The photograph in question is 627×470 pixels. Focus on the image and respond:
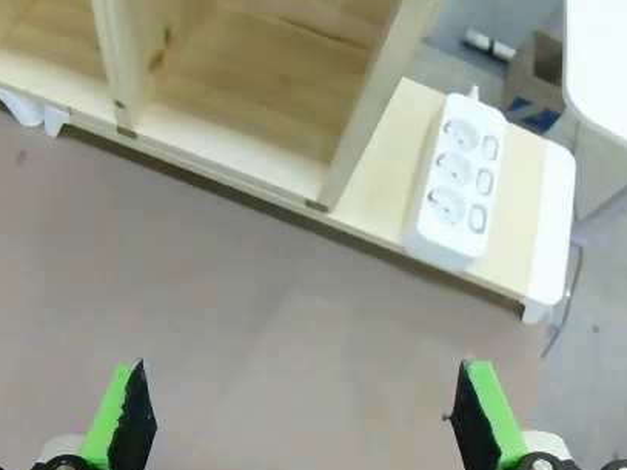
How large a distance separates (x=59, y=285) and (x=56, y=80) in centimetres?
20.1

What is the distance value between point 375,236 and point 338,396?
0.501ft

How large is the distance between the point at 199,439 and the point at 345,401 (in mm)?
138

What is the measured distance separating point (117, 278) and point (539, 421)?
4.487 ft

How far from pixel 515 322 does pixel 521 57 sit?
1.511 m

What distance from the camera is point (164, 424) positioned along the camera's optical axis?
46.4 centimetres

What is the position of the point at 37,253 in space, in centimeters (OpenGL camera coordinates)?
(-26.8, -1.9, -49.8)

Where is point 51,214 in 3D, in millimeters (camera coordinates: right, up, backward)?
(-261, 19, -516)

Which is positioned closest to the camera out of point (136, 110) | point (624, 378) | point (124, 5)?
point (124, 5)

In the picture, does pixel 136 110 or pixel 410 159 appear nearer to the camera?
pixel 136 110

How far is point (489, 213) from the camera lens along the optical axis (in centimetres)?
50.3

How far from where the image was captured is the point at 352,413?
50.0 cm

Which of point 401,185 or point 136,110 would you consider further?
point 401,185

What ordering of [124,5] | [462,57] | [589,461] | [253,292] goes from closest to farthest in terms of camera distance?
[124,5] < [253,292] < [589,461] < [462,57]

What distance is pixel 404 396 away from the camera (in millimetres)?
515

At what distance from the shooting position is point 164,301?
0.508m

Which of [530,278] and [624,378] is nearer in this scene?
[530,278]

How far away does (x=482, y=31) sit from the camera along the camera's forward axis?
78.59 inches

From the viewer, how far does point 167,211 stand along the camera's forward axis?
0.542m

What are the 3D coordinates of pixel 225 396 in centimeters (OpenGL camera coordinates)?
(-7.8, -14.6, -48.4)

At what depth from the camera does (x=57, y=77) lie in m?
0.497

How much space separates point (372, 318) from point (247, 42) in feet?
1.004

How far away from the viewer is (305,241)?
1.831 ft
